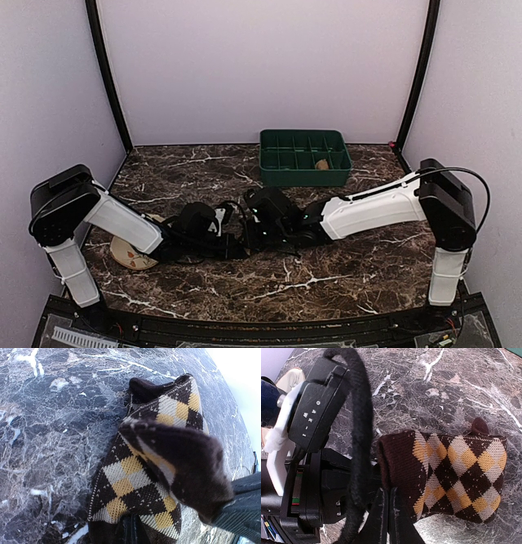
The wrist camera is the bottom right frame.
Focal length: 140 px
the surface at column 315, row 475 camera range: 9.3 cm
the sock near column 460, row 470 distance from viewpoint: 10.1 cm
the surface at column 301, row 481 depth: 8.6 cm
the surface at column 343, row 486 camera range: 9.8 cm
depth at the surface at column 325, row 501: 9.3 cm
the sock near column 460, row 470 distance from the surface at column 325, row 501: 10.9 cm
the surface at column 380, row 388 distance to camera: 17.9 cm
